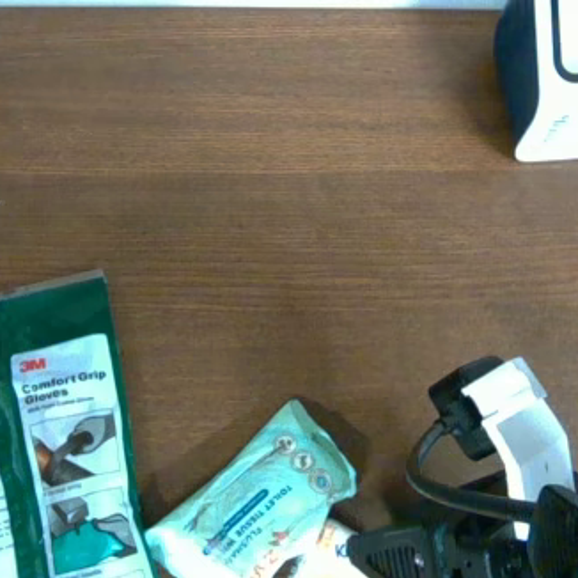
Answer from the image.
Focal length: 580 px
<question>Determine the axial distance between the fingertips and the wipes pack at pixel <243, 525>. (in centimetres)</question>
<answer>About 16.5 cm.</answer>
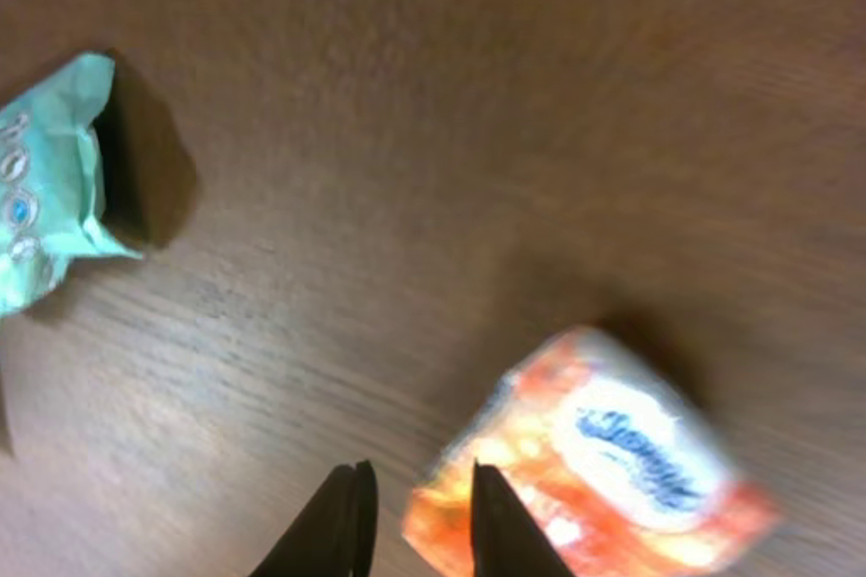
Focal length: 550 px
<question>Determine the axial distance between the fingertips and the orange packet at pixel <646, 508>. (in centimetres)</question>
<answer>About 1.7 cm.</answer>
